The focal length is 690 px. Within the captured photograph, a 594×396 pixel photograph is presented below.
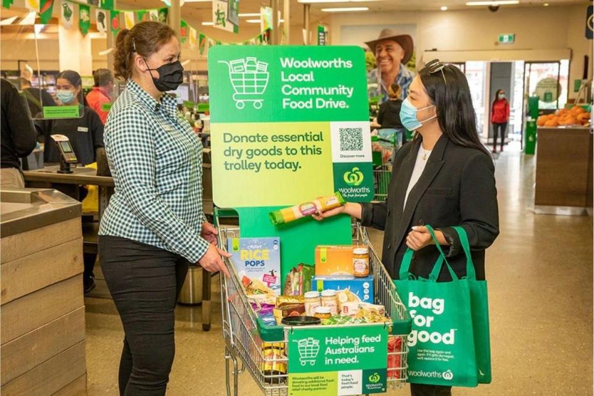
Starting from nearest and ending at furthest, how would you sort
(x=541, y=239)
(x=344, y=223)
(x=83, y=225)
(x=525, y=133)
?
(x=344, y=223) < (x=83, y=225) < (x=541, y=239) < (x=525, y=133)

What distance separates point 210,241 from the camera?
9.00 feet

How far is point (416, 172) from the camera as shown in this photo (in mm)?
2547

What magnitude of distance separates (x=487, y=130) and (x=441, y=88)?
21.0 metres

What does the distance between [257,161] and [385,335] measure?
2.97 feet

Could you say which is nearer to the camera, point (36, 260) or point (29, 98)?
point (36, 260)

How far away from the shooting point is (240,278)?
8.17 ft

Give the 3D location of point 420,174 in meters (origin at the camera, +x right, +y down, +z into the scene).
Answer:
(0.45, -0.08, 2.52)

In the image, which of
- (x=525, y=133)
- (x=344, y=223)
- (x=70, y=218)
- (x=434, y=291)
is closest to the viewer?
(x=434, y=291)

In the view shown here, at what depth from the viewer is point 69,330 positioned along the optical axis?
10.4 ft

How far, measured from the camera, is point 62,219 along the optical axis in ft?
10.2

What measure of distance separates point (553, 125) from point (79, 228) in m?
7.49

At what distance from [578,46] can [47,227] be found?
1972cm

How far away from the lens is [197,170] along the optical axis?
2.62 meters

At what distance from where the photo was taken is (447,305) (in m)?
2.25

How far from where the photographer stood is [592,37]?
11773 mm

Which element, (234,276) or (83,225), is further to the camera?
(83,225)

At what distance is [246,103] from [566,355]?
9.18ft

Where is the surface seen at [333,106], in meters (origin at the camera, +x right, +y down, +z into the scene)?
(0.14, -0.36, 2.68)

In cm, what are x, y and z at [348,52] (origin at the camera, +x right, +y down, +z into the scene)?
(20, -57, 270)

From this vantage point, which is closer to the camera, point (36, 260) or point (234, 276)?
point (234, 276)

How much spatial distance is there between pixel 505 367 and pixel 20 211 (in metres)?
2.80

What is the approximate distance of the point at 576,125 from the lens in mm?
9219
